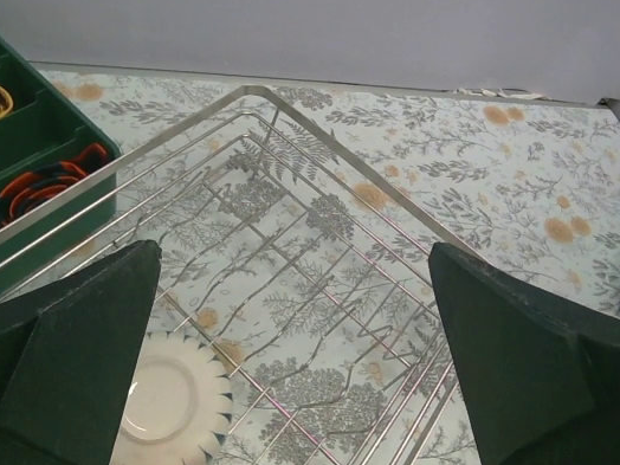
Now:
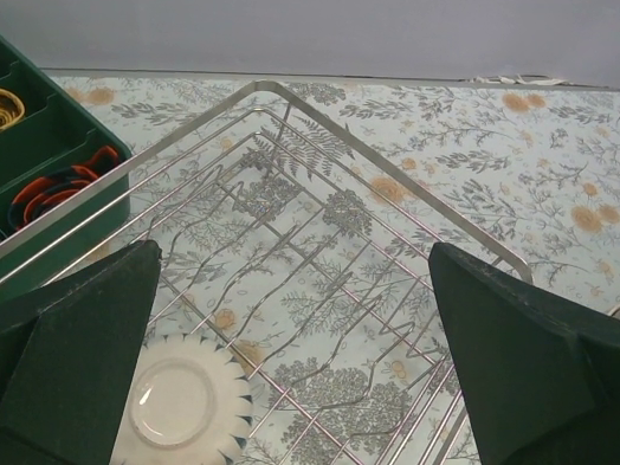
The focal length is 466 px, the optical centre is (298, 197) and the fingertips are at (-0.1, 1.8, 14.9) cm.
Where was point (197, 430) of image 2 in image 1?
[178, 426]
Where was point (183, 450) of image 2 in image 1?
[165, 445]
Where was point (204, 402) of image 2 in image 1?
[186, 399]
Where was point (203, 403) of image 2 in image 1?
[185, 400]
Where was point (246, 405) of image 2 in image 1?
[227, 402]
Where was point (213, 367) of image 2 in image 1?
[196, 365]
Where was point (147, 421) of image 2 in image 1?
[129, 417]
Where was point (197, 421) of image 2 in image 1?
[178, 418]
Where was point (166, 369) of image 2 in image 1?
[149, 366]
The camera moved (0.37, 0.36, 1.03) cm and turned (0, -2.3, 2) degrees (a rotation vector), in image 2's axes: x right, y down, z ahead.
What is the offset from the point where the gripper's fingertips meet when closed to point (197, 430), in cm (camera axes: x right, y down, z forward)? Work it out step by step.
In image 1: (178, 426)
Lens distortion: small
Without the rotation = (178, 426) rotated by (0, 2.3, -2) degrees = (206, 428)
Parallax in x = 206 - 197 = 9 px, too small to triangulate
Estimated depth ≈ 29.6 cm
Right of the camera ≈ -6.5 cm
Down from the camera ≈ 15.0 cm
Offset = (right, down, depth) - fingertips = (-6.5, 15.0, 29.6) - (-0.1, 1.8, 14.9) = (-6.4, 13.2, 14.7) cm
Between the fingers? no
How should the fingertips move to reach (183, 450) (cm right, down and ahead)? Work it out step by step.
In image 1: (165, 445)
Lens distortion: small, but the parallax is too slight for a reliable depth
Estimated depth ≈ 28.9 cm
Right of the camera ≈ -7.2 cm
Down from the camera ≈ 15.9 cm
Offset = (right, down, depth) - fingertips = (-7.2, 15.9, 28.9) - (-0.1, 1.8, 14.9) = (-7.1, 14.1, 14.0) cm
Between the fingers? no
